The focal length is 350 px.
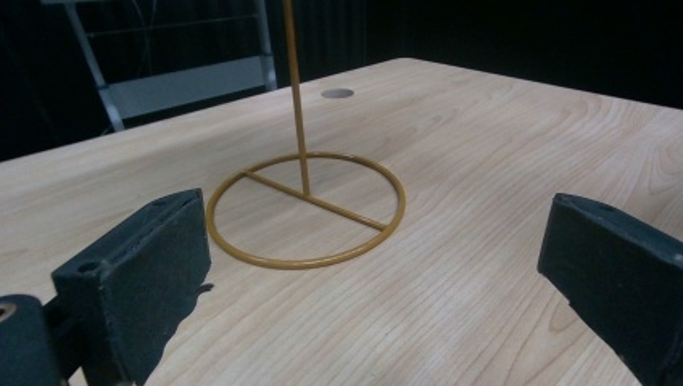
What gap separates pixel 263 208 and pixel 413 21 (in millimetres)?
1413

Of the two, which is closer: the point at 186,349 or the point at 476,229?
the point at 186,349

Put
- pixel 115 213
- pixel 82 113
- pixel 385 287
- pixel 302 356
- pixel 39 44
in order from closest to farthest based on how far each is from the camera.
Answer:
pixel 302 356 < pixel 385 287 < pixel 115 213 < pixel 39 44 < pixel 82 113

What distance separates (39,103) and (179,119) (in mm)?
1182

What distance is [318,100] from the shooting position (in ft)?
1.654

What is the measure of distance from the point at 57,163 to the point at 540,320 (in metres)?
0.458

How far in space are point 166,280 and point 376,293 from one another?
15.1 cm

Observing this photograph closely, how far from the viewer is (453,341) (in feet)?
0.583

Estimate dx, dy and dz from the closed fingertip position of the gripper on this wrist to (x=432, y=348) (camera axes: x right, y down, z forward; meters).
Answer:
(0.036, 0.070, 0.061)

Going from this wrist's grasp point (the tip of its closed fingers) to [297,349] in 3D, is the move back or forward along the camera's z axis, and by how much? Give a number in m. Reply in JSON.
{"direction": "forward", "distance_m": 0.064}

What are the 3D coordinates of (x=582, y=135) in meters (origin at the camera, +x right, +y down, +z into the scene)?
(0.261, -0.062, 0.376)

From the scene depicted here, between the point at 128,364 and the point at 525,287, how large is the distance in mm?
207

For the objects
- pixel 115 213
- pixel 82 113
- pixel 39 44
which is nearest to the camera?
pixel 115 213

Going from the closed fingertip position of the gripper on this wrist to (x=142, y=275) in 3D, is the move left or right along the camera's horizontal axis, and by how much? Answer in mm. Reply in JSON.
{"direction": "left", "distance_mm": 46}

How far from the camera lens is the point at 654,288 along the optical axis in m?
0.063

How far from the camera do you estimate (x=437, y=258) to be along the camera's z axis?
0.229 meters

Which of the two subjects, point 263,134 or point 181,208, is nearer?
point 181,208

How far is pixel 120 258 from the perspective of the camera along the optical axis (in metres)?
0.060

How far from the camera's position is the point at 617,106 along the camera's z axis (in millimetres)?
445

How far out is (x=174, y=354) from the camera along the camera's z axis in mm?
178

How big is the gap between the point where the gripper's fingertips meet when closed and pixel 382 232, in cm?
13.7

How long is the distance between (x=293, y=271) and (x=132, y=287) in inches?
6.51

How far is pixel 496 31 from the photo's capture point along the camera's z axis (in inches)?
50.32

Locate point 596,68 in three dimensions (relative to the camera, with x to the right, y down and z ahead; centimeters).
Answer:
(76.1, -37.4, 103.4)

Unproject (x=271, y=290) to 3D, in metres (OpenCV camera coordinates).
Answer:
(-0.042, 0.059, 0.211)

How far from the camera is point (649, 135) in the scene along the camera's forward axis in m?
0.370

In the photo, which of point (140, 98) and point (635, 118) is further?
point (140, 98)
